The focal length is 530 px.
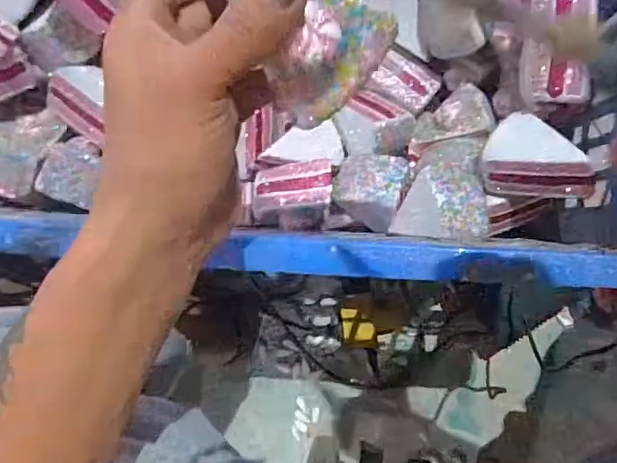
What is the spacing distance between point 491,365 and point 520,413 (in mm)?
73

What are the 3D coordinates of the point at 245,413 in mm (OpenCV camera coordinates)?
(-90, 261, 797)

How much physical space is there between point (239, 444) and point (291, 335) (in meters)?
0.170

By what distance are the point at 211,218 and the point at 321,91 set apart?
0.250ft

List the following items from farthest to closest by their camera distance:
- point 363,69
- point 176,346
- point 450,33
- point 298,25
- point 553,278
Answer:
point 176,346
point 450,33
point 553,278
point 363,69
point 298,25

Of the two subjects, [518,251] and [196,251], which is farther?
[518,251]

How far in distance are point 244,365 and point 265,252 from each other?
1.529 feet

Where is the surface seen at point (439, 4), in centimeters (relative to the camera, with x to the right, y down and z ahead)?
(12.7, -22.0, 49.7)

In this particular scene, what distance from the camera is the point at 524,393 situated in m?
0.762

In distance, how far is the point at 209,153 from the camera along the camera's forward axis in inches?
8.38

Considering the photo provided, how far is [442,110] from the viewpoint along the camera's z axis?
1.741ft

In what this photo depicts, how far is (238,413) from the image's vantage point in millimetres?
797

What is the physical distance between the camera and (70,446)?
23.5cm

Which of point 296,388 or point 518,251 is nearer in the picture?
point 518,251

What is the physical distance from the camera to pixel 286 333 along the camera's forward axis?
2.639 feet

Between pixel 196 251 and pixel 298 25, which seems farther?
pixel 196 251

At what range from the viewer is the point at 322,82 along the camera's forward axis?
239mm

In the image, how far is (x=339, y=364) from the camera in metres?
0.788

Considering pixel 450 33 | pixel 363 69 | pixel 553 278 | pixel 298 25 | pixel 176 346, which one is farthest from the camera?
pixel 176 346

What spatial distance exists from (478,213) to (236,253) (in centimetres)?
21.2

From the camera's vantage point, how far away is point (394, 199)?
480 millimetres

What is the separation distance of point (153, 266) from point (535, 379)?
672 millimetres

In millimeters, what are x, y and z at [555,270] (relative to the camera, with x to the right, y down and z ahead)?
(164, 25, 351)
